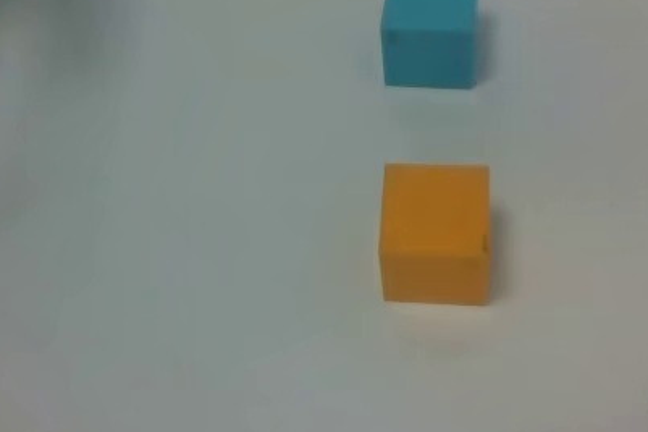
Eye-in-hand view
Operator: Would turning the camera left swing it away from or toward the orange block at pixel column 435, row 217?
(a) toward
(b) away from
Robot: b
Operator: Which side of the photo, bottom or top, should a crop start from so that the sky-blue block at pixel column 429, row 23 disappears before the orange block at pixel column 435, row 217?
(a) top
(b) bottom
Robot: a
